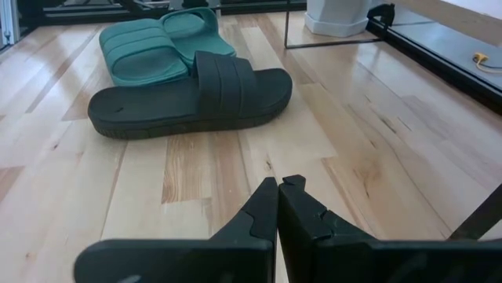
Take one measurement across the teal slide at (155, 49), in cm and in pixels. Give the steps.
Physical size: about 19.4 cm
Edges: (105, 60), (221, 37)
Size in the image = sqrt((221 - 105)^2 + (60 - 37)^2) = 118 px
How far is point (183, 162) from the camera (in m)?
0.259
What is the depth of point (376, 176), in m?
0.245
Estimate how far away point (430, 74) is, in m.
0.400
